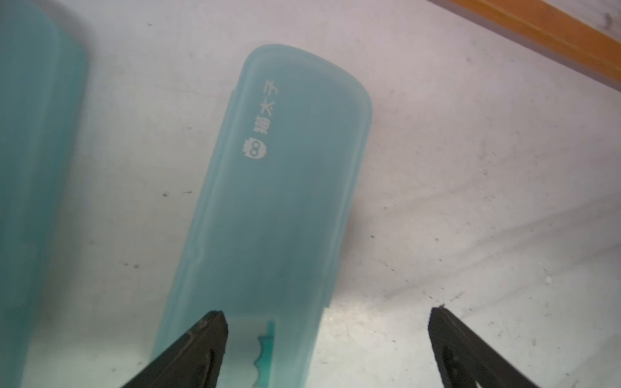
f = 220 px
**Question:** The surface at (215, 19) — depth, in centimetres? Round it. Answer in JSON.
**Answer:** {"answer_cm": 12}

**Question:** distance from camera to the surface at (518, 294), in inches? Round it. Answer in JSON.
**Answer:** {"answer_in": 7}

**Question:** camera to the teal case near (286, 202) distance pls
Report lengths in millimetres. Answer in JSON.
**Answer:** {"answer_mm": 123}

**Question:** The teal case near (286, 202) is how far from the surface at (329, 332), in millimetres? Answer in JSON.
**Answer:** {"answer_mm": 77}

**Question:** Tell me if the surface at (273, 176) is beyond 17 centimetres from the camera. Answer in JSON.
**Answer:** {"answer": false}

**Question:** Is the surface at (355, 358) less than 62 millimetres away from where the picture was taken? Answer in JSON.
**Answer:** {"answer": false}

